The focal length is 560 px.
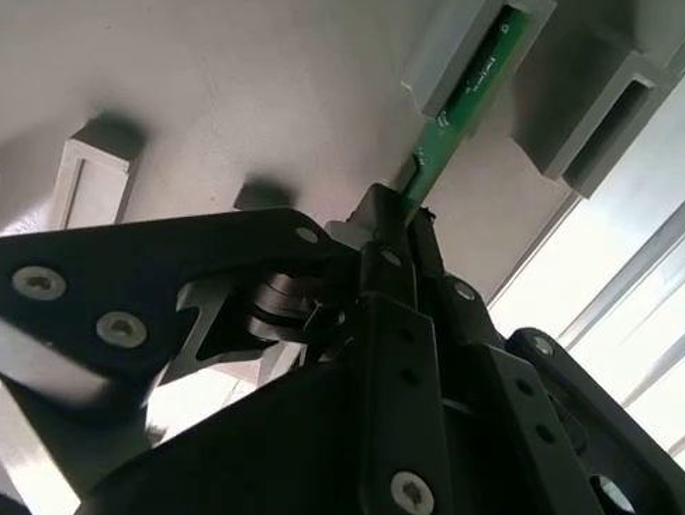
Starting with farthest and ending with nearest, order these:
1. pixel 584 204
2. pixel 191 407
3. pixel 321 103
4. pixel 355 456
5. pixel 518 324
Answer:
pixel 191 407, pixel 518 324, pixel 584 204, pixel 321 103, pixel 355 456

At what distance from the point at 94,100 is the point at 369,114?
76 millimetres

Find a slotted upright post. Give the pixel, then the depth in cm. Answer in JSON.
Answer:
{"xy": [455, 17], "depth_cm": 13.5}

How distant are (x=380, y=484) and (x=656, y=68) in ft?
0.379

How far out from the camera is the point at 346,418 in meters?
0.079

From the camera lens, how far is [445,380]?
111 mm

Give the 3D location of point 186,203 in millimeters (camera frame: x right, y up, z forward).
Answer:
(-48, 17, 171)

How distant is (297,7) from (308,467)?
11.5cm

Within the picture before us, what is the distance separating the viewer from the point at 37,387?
71 mm

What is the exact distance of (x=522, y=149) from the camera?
0.160 m

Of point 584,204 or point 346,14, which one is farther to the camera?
point 584,204

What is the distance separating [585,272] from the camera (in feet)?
0.620

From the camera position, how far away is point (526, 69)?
0.488 feet

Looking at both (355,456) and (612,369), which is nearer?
(355,456)

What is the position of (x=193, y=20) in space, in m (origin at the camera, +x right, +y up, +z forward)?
(-0.039, 0.061, 0.144)

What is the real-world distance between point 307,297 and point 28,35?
105mm

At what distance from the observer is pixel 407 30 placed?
0.144 m

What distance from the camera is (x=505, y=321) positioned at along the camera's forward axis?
0.201 m
